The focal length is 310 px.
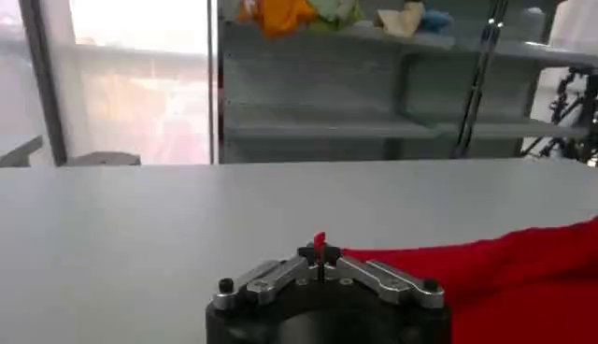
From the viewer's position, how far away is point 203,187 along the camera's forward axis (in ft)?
1.44

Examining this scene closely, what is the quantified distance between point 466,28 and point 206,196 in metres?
1.50

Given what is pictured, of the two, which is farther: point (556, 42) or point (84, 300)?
point (556, 42)

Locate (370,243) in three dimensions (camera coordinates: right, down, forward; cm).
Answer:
(7.8, 7.5, 34.1)

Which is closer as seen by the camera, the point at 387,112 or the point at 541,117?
the point at 387,112

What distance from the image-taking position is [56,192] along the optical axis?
38.5cm

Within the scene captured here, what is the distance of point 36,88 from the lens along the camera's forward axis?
53.02 inches

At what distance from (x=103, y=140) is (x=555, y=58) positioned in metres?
2.16

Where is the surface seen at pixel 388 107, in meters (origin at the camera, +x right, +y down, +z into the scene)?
(0.462, -0.360, 1.612)

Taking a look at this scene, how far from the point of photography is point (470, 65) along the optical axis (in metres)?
1.64

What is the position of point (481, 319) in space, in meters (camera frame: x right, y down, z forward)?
(0.144, 0.113, 0.242)

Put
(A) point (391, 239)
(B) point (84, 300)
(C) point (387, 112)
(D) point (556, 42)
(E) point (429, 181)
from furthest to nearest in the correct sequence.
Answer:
(D) point (556, 42), (C) point (387, 112), (E) point (429, 181), (A) point (391, 239), (B) point (84, 300)

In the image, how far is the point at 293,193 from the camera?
44.9 centimetres

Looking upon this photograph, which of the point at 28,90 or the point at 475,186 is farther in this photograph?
the point at 28,90

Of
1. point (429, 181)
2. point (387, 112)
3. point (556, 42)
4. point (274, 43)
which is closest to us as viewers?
point (429, 181)

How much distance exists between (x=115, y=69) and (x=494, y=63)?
198.4 centimetres

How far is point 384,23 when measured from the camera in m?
1.07

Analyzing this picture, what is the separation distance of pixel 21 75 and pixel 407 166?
1.64 meters

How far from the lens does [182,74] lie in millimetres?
1445

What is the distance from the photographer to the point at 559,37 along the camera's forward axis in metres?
1.85

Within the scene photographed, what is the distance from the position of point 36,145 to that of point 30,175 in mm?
210

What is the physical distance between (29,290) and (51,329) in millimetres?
52

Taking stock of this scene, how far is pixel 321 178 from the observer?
51.5 centimetres
